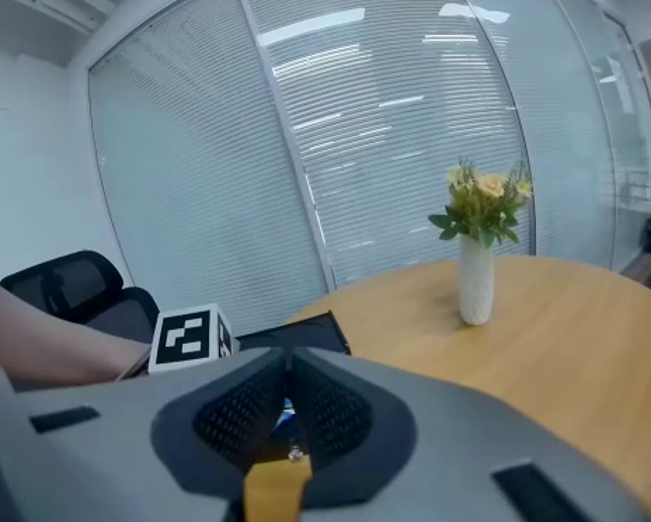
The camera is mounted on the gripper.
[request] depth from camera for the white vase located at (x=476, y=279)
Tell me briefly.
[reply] It's 39.2 cm away.
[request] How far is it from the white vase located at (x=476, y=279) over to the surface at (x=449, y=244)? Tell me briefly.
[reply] It comes to 57.9 cm.
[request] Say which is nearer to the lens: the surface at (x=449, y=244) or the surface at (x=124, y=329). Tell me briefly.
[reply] The surface at (x=124, y=329) is closest.
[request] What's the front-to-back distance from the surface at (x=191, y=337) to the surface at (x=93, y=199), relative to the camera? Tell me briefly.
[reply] By about 55.2 cm.
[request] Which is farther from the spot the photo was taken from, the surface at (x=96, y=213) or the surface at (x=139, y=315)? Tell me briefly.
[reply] The surface at (x=96, y=213) is further.
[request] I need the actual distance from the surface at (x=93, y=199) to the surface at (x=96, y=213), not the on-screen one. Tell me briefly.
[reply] Roughly 8.7 cm in a straight line.
